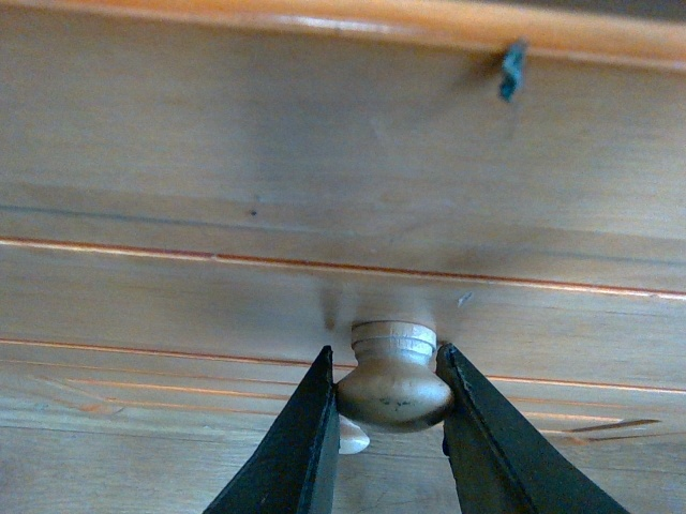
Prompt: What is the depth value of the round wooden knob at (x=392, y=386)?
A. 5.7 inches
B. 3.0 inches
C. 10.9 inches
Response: B.

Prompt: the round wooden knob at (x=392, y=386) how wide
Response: 0.7 inches

